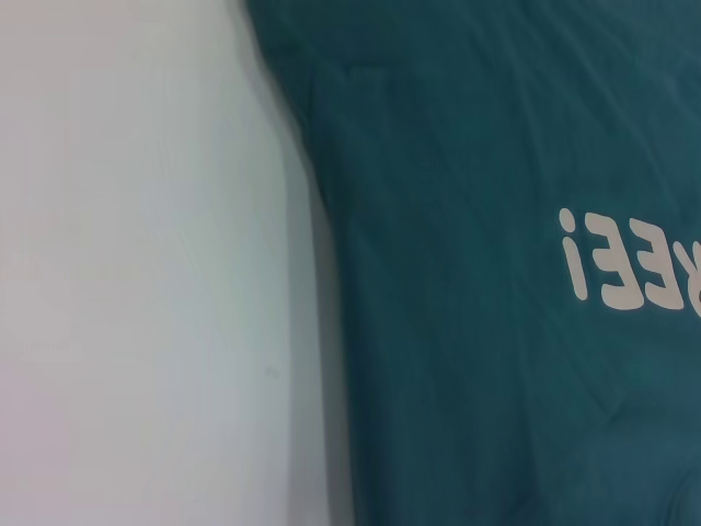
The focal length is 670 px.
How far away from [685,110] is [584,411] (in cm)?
28.3

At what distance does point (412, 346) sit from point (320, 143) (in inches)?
3.69

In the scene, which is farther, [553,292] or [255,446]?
[553,292]

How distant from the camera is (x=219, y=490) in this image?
8.25 inches

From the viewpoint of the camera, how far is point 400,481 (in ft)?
0.77

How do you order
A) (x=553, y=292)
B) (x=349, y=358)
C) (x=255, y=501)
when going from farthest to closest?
1. (x=553, y=292)
2. (x=349, y=358)
3. (x=255, y=501)

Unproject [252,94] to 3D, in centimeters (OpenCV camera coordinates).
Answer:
(-3.8, -7.3, 28.3)

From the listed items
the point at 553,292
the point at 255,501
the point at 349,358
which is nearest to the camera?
the point at 255,501

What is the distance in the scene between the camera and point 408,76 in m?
0.33

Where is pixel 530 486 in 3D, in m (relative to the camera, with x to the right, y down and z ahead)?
(0.075, 0.088, 0.269)

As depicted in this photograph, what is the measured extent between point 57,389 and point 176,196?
0.08m

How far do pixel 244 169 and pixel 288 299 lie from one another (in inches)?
2.17

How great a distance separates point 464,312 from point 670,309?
165mm

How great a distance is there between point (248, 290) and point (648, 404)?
21.7cm

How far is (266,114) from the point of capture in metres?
0.28

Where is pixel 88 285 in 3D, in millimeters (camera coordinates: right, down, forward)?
(-80, 6, 212)

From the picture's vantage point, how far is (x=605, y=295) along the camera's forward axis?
35.1cm

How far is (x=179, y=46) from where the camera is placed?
27.2 cm

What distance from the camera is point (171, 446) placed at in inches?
8.14

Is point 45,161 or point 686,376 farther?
point 686,376

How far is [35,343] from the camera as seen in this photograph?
19.7 cm

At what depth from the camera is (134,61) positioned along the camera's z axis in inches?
10.15

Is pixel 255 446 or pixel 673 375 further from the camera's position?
pixel 673 375
